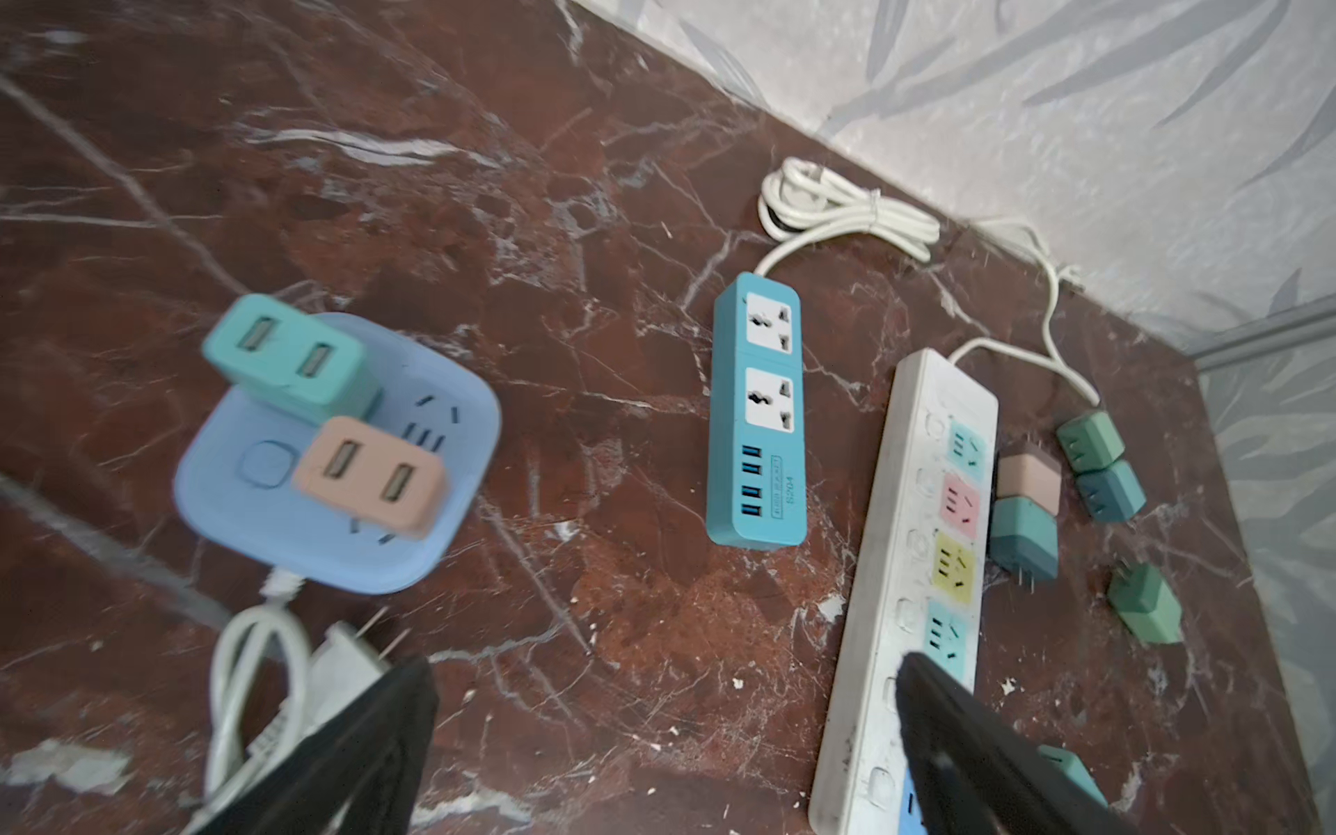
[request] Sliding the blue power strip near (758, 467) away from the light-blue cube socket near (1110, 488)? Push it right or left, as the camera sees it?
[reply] left
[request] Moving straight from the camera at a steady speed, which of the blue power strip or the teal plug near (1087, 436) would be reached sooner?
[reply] the blue power strip
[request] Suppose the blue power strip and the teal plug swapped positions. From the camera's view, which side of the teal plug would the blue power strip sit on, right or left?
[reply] right
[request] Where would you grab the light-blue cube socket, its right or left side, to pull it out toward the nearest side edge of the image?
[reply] right
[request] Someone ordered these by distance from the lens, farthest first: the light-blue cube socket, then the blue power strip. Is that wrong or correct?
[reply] correct
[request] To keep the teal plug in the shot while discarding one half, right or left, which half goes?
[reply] left
